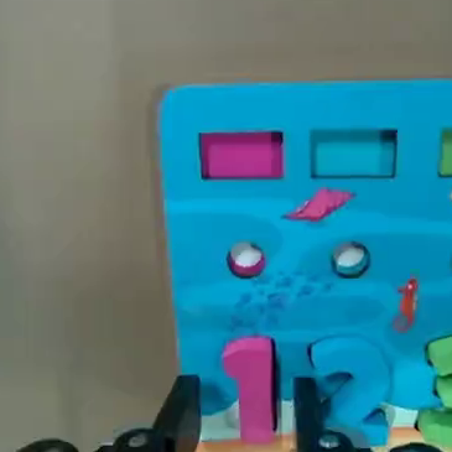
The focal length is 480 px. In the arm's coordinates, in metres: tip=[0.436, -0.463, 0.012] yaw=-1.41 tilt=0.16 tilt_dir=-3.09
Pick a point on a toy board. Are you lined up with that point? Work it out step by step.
Toy board: at (435, 248)
Where the gripper would land: (248, 395)
Gap right in the image ≈ 0.058 m
Gap up in the image ≈ 0.050 m
Image right, in the arm's axes = (cos(yaw), sin(yaw)) = (cos(-1.41), sin(-1.41)) = (0.160, -0.987)
Image up, in the arm's axes = (-sin(yaw), cos(yaw)) = (0.987, 0.160)
Move = gap right * image right + gap up * image up = 0.058 * (0.160, -0.987) + 0.050 * (0.987, 0.160) = (0.059, -0.049) m
New position = tip + move = (0.436, -0.463) + (0.059, -0.049) = (0.495, -0.512) m
Distance to move = sqrt(0.059^2 + (-0.049)^2) = 0.077 m
Lined up (within 0.02 m)? 0.077 >= 0.02, so no
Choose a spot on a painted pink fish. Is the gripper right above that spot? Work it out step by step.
Painted pink fish: at (327, 201)
Where the gripper would land: (248, 395)
Gap right in the image ≈ 0.025 m
Gap up in the image ≈ 0.065 m
Image right, in the arm's axes = (cos(yaw), sin(yaw)) = (cos(-1.41), sin(-1.41)) = (0.160, -0.987)
Image up, in the arm's axes = (-sin(yaw), cos(yaw)) = (0.987, 0.160)
Move = gap right * image right + gap up * image up = 0.025 * (0.160, -0.987) + 0.065 * (0.987, 0.160) = (0.068, -0.014) m
New position = tip + move = (0.436, -0.463) + (0.068, -0.014) = (0.504, -0.477) m
Distance to move = sqrt(0.068^2 + (-0.014)^2) = 0.069 m
Lined up (within 0.02 m)? 0.069 >= 0.02, so no
